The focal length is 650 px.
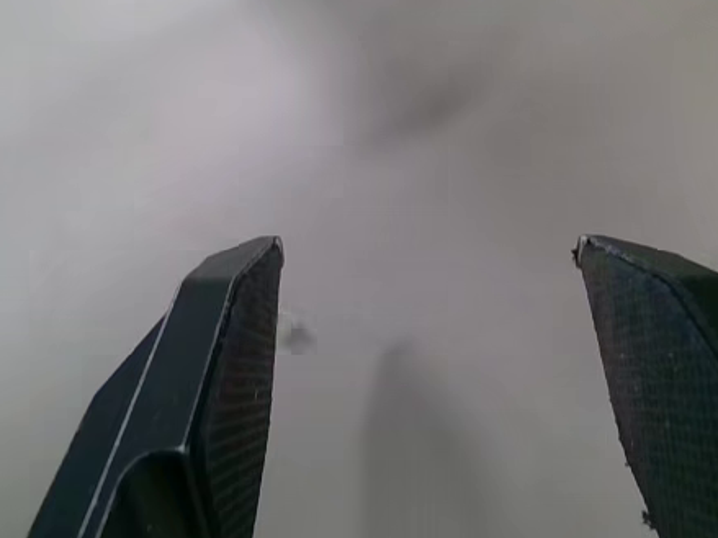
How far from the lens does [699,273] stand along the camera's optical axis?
7.7 centimetres

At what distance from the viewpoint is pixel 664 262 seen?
0.08m

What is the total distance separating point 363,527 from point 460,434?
2.4cm

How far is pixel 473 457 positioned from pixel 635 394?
0.04 m

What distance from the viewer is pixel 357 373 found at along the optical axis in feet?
0.42

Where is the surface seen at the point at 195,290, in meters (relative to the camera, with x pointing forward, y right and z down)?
(0.075, -0.019, 0.002)

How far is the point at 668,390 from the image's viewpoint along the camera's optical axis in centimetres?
7.7

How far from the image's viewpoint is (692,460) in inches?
2.82

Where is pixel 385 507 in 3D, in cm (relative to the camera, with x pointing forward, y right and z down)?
(11.5, 0.4, 4.1)

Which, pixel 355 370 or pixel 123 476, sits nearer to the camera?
pixel 123 476

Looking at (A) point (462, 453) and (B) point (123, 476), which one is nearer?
(B) point (123, 476)

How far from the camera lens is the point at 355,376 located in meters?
0.13

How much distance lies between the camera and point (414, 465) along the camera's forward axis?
119mm

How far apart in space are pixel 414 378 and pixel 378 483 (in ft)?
0.07

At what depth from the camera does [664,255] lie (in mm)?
86

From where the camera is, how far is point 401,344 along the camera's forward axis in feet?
0.43

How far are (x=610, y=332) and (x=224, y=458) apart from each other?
0.185 feet

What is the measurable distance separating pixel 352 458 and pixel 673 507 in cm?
5.9

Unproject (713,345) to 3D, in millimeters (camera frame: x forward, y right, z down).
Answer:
(68, 37, 8)

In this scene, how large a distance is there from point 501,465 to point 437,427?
0.01 metres
